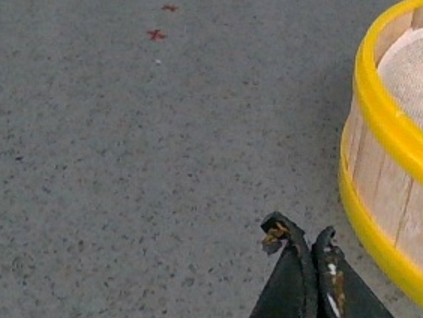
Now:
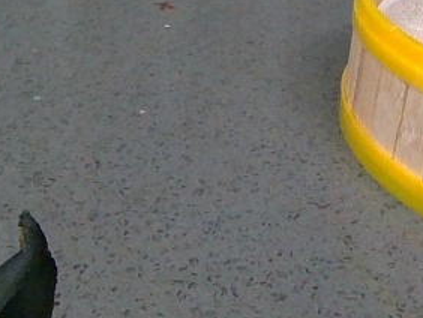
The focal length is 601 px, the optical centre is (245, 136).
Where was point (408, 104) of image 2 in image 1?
[413, 197]
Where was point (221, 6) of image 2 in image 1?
[215, 34]
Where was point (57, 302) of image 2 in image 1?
out of view
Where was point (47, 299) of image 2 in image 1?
on the gripper
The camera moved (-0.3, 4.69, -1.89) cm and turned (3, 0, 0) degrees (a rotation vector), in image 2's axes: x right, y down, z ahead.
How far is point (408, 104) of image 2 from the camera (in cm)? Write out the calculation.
Match in image 1: (413, 197)
Lens distortion: small
With the camera's turn undone = (413, 197) rotated by (-3, 0, 0) degrees = (414, 229)
Disparity in y = 229 − 104 = 125 px
Pixels from centre = 229 − 136 = 93 px
Depth = (focal length × move down − pixels from centre × move ahead) ÷ disparity = (601 × 4.69 − 93 × (-1.89)) ÷ 125 = (2818.69 − (-175.77)) ÷ 125 = 2994.46 ÷ 125 = 24.0 cm
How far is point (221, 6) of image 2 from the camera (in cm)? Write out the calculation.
Match in image 1: (215, 34)
Lens distortion: small
With the camera's turn undone = (215, 34) rotated by (-3, 0, 0) degrees = (215, 66)
Disparity in y = 66 − 6 = 60 px
Pixels from centre = 66 − 136 = -70 px
Depth = (focal length × move down − pixels from centre × move ahead) ÷ disparity = (601 × 4.69 − (-70) × (-1.89)) ÷ 60 = (2818.69 − 132.3) ÷ 60 = 2686.39 ÷ 60 = 44.8 cm
